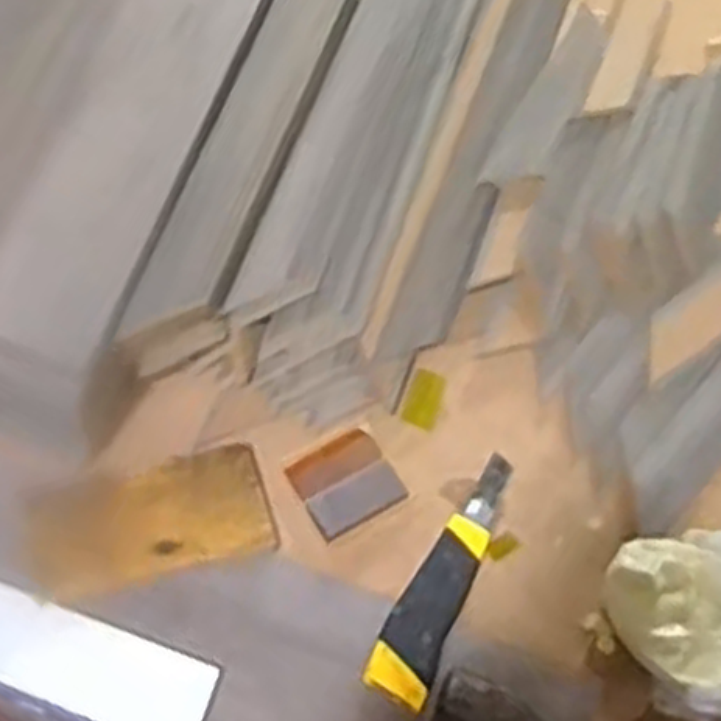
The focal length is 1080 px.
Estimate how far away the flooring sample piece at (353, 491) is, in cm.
72.4
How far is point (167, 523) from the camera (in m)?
0.68
